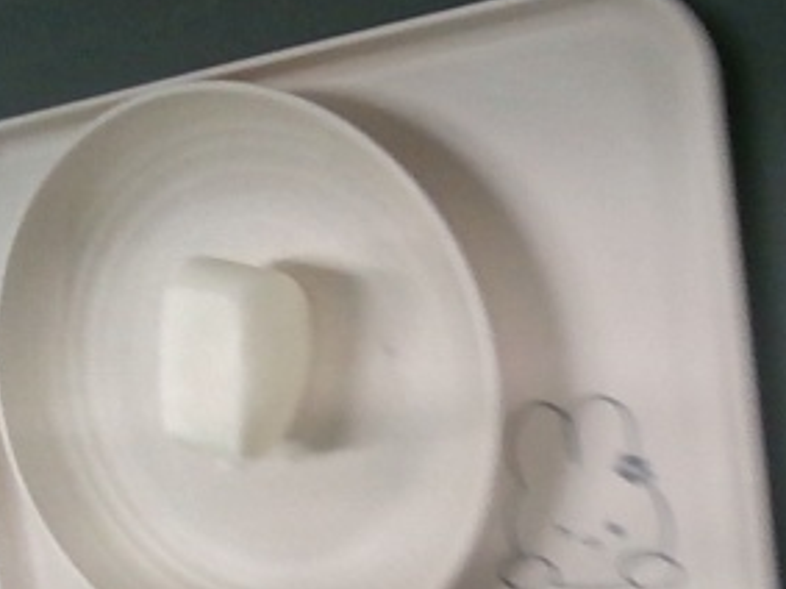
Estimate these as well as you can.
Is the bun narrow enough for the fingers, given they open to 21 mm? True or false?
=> False.
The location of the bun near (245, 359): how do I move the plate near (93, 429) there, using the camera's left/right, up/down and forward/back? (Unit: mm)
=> right: 73; up: 22; back: 82
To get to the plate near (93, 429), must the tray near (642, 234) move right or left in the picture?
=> left
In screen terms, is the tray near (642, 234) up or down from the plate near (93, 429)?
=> up
